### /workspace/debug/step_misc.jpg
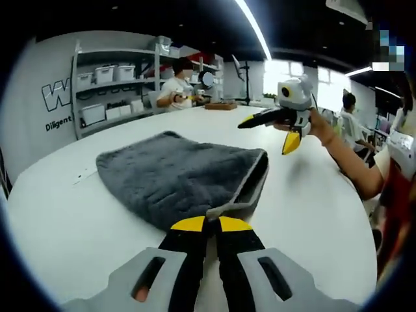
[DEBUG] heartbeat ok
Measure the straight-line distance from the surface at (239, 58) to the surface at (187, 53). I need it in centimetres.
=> Best guess: 241.2 centimeters.
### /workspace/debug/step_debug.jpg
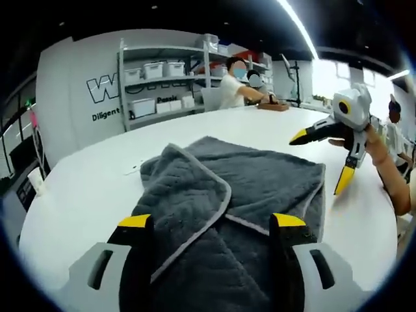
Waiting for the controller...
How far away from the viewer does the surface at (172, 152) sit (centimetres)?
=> That's 22.6 centimeters.
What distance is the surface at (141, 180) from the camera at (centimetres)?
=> That's 26.6 centimeters.
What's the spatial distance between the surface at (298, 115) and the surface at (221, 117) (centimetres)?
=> Best guess: 61.7 centimeters.
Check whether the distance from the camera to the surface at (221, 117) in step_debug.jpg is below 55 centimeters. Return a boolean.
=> False
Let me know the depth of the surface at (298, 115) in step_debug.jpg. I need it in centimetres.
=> I'd estimate 89.0 centimeters.
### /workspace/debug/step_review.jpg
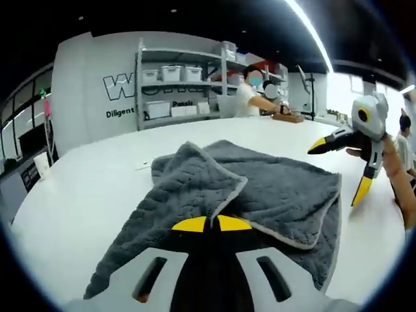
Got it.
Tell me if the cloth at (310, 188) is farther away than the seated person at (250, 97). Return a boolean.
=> False
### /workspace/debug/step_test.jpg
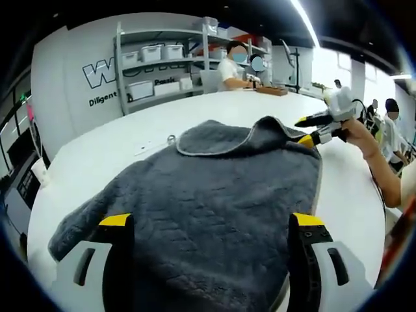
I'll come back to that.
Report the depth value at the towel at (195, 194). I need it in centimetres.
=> About 19.6 centimeters from the camera.
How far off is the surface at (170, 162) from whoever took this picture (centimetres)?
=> 26.9 centimeters or so.
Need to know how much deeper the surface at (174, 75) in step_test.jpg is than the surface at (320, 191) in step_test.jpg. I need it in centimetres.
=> About 227.6 centimeters.
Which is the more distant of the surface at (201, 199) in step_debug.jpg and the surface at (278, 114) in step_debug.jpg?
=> The surface at (278, 114) in step_debug.jpg is the more distant one.
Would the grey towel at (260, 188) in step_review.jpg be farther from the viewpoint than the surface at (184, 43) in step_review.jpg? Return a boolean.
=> False
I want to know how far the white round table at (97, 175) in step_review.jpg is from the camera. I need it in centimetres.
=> It's about 25.8 centimeters away.
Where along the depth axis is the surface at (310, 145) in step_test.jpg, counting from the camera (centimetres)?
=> About 26.5 centimeters from the camera.
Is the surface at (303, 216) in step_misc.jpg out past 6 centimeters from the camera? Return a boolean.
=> True
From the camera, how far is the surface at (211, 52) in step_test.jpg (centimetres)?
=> That's 242.4 centimeters.
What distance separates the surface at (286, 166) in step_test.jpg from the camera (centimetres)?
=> It's 23.6 centimeters away.
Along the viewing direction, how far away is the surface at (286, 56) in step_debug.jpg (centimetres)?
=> It's 375.0 centimeters away.
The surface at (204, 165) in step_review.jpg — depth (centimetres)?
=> Approximately 20.4 centimeters.
